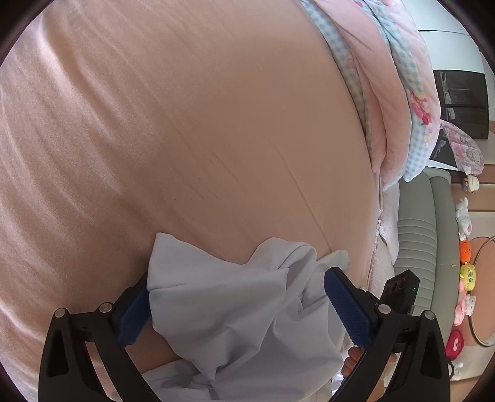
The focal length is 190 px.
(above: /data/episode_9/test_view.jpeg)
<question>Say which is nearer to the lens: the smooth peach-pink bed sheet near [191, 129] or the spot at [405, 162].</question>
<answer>The smooth peach-pink bed sheet near [191, 129] is in front.</answer>
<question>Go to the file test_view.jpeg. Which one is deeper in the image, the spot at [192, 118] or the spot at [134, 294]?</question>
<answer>The spot at [192, 118], by depth.</answer>
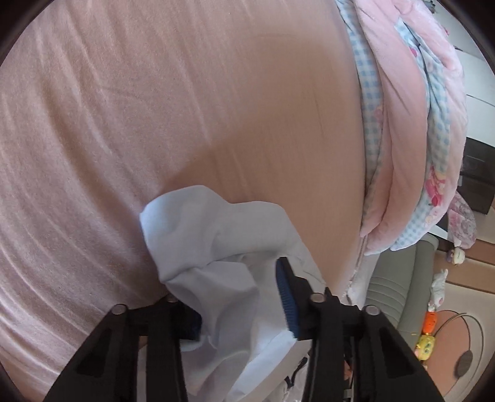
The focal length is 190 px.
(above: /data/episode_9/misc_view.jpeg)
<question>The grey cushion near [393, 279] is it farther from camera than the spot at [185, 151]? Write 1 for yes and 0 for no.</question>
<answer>1</answer>
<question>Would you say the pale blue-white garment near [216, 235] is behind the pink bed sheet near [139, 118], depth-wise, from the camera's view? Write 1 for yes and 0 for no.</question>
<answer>1</answer>
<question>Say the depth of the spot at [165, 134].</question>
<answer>I'd estimate 3 inches.</answer>
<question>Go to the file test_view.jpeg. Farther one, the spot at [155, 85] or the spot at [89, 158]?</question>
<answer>The farther one is the spot at [155, 85].</answer>
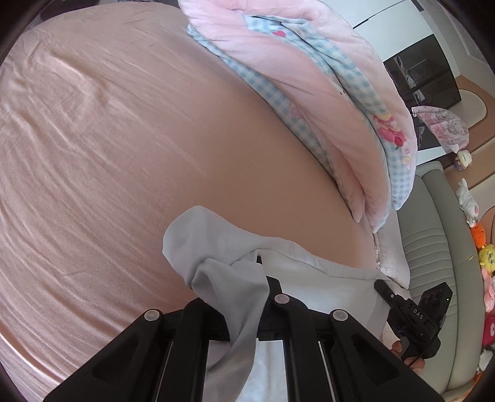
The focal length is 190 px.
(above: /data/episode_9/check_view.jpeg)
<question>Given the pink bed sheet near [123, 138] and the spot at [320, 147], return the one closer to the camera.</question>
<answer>The pink bed sheet near [123, 138] is closer.</answer>
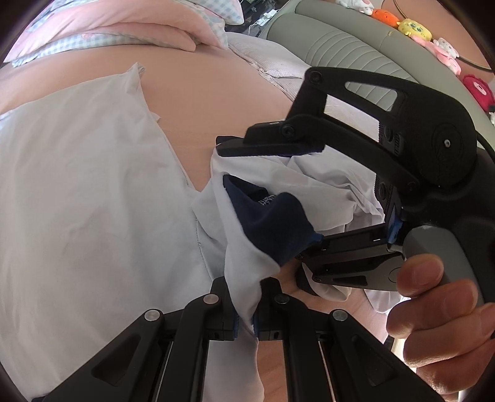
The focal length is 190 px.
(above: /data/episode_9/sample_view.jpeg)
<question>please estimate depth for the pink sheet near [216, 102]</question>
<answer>Looks like 11 inches.</answer>
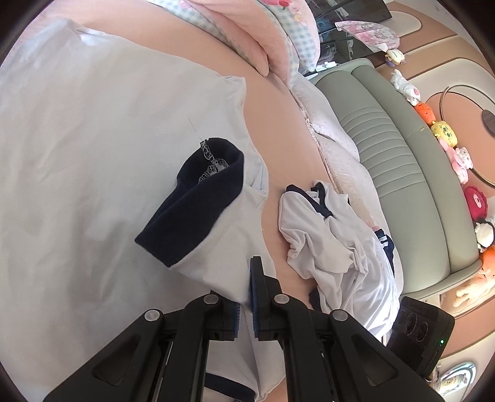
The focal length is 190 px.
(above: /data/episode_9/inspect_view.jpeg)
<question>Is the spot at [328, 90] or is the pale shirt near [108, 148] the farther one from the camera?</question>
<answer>The spot at [328, 90] is farther.</answer>
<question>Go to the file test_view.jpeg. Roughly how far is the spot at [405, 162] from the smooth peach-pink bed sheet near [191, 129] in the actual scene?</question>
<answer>Approximately 27 inches.</answer>
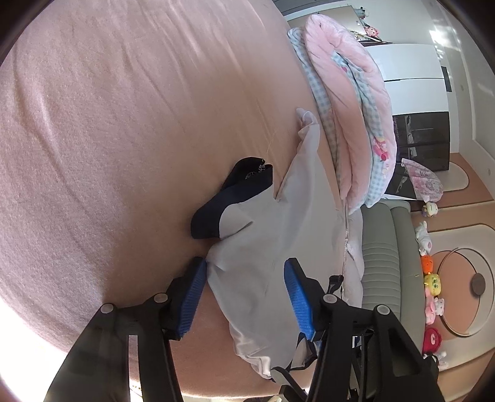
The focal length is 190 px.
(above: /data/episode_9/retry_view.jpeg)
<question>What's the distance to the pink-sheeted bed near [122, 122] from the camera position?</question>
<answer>Approximately 3 inches.</answer>
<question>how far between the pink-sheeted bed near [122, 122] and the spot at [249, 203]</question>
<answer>roughly 4 inches</answer>
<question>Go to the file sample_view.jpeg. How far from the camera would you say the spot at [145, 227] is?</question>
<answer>5 inches, roughly.</answer>
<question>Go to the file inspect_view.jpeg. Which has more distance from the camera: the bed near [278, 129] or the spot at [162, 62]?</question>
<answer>The more distant is the bed near [278, 129].</answer>
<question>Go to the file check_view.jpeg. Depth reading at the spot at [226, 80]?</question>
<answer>About 15 inches.</answer>
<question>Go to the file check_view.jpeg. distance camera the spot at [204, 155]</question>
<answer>10 inches or so.</answer>
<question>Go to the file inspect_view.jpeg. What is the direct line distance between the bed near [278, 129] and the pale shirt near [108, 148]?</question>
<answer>Straight line: 14 inches.</answer>
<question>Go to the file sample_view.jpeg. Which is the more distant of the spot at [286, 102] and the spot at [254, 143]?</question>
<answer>The spot at [286, 102] is farther.</answer>
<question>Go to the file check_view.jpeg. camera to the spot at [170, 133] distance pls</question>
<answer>9 inches, roughly.</answer>
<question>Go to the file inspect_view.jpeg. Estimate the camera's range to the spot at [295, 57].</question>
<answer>Its depth is about 19 inches.</answer>
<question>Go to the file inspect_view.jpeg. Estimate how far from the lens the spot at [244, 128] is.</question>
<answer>The depth is 9 inches.</answer>
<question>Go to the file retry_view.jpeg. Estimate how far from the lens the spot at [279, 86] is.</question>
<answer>I'd say 12 inches.</answer>
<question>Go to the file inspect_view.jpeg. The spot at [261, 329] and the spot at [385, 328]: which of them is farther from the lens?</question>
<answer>It's the spot at [385, 328].</answer>
